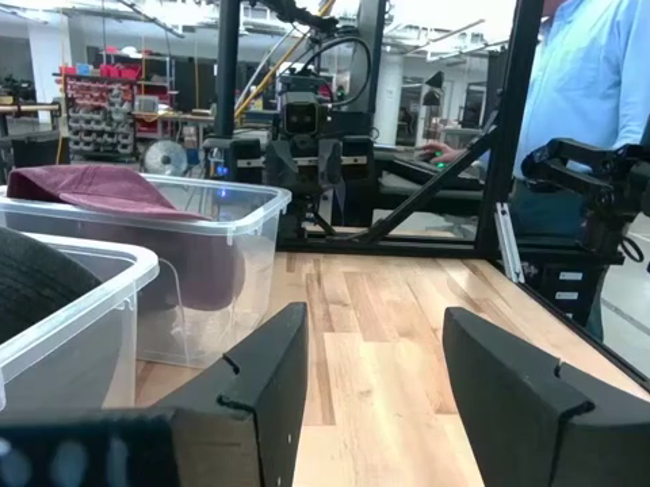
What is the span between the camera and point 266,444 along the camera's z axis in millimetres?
65

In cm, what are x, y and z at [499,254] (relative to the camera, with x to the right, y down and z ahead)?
(34.8, 2.3, 86.1)

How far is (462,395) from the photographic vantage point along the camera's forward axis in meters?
0.092

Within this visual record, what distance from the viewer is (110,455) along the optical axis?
0.116ft

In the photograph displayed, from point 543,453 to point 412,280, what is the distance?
658mm

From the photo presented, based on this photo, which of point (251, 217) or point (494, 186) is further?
point (494, 186)

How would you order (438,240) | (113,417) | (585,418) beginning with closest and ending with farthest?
(113,417), (585,418), (438,240)

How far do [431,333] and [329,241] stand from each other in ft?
1.083

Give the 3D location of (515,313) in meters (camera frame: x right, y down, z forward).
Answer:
(0.274, 0.100, 0.617)

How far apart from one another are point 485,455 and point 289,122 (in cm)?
52.9

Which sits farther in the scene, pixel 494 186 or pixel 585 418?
pixel 494 186

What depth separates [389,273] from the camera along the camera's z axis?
730mm

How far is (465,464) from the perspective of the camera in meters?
0.346

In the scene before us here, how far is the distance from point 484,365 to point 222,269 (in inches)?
14.87

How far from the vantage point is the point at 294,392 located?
0.084 meters

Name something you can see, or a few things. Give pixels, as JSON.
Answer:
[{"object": "light blue shirt", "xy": [603, 81]}]

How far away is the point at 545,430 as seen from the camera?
0.206 ft

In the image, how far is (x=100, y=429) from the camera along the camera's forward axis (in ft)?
0.114
